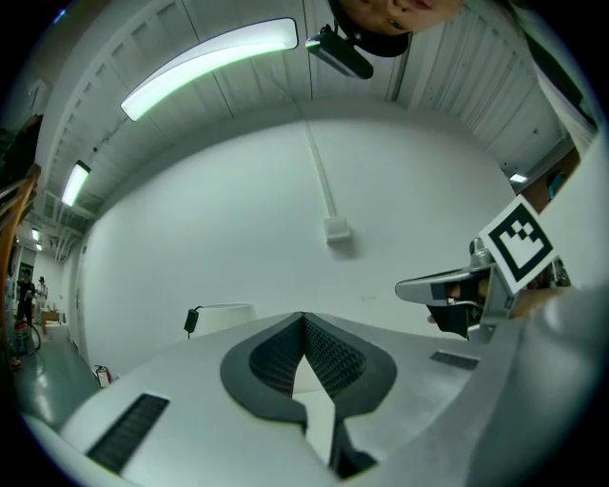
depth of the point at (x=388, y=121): 794 millimeters.
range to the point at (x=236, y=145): 809 millimeters.
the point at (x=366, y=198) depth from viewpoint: 591 millimeters.
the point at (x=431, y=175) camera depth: 614 millimeters.
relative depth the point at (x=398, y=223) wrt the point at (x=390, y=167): -96 millimeters.
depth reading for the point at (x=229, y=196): 662 millimeters.
